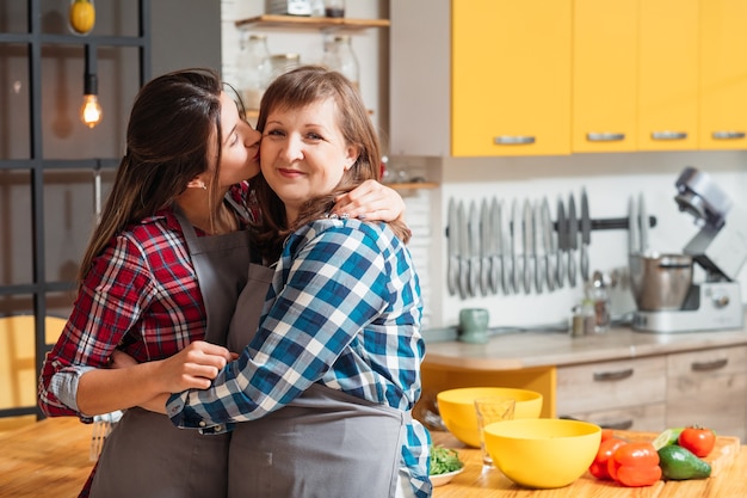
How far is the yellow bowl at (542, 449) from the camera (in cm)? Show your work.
Endpoints: (484, 441), (601, 441)
Actual span ≈ 24.8 cm
Apparent span = 601 - 484 = 117 px
Focal length ≈ 1160 px
Depth = focal length × actual span / apparent span = 1160 × 24.8 / 117 = 245.9 cm
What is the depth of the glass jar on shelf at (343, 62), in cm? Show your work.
Endpoints: (328, 36), (358, 89)
Actual span ≈ 24.3 cm
Apparent span = √((358 - 328)² + (89 - 36)²) = 61 px
Depth = focal length × actual span / apparent span = 1160 × 24.3 / 61 = 462.1 cm
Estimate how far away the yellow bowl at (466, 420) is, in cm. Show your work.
Endpoints: (438, 409), (542, 409)
Actual span ≈ 25.6 cm
Apparent span = 542 - 438 = 104 px
Depth = focal length × actual span / apparent span = 1160 × 25.6 / 104 = 285.5 cm
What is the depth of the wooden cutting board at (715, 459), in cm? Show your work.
Endpoints: (615, 436), (741, 440)
Actual span ≈ 30.5 cm
Apparent span = √((741 - 615)² + (440 - 436)²) = 126 px
Depth = focal length × actual span / apparent span = 1160 × 30.5 / 126 = 280.8 cm
